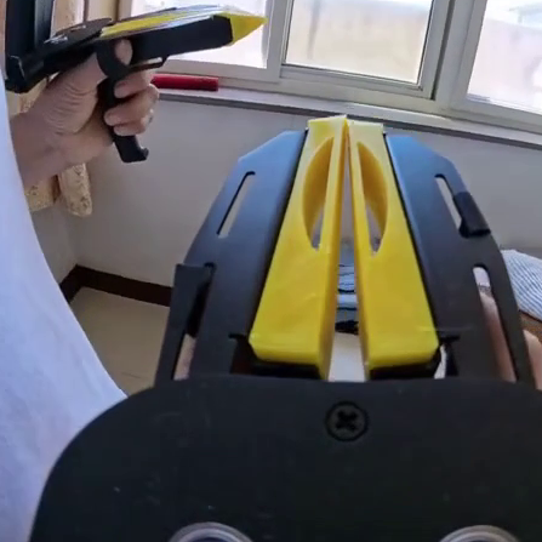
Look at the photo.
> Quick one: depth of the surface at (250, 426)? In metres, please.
0.06 metres.
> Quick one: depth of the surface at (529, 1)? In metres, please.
0.98 metres.
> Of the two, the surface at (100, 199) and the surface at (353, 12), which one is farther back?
The surface at (100, 199).
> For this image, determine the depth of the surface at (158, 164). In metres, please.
1.63 metres.
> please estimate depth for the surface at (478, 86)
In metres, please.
1.35 metres.
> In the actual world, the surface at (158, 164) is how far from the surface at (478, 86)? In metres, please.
1.72 metres.
